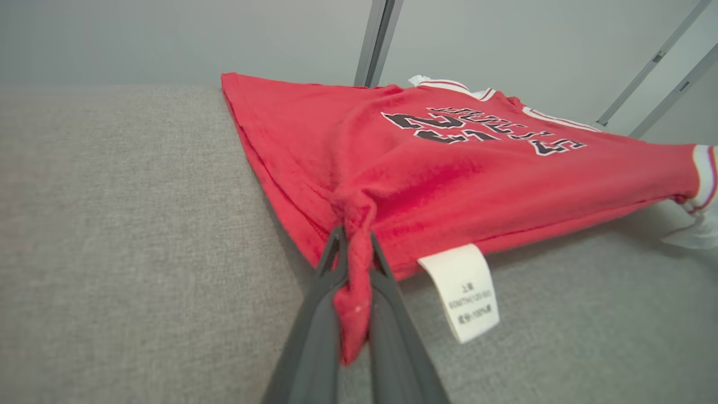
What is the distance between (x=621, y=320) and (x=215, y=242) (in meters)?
0.242

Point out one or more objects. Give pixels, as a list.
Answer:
- garment (448, 174)

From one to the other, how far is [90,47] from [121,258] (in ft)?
1.580

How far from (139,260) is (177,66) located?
47.2 centimetres

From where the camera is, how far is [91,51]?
0.403m

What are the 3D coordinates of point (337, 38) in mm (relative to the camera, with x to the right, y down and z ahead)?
(-37, -300, 527)

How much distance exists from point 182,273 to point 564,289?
0.700 feet

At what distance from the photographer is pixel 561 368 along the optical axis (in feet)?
0.439

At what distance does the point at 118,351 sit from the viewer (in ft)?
0.319

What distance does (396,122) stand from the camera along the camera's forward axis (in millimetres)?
220

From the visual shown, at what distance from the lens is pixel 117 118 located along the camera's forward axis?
0.631ft

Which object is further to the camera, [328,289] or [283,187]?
[283,187]

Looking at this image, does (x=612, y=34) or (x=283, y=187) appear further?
(x=612, y=34)

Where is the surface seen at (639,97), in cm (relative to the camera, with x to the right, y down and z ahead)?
(101.5, -35.3, 94.5)

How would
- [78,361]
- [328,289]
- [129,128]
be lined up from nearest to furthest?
[328,289], [78,361], [129,128]

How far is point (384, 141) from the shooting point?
185mm

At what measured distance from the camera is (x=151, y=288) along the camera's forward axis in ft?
0.377

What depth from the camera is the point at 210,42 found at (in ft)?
1.495
